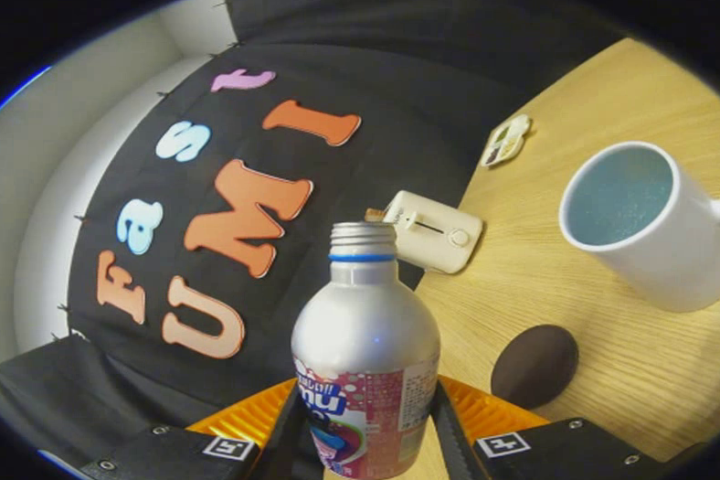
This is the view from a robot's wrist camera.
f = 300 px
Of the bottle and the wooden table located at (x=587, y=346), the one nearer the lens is the bottle.
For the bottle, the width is six centimetres.
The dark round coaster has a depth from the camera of twenty-one centimetres.
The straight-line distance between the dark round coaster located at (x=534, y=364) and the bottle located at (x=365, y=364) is nineteen centimetres.
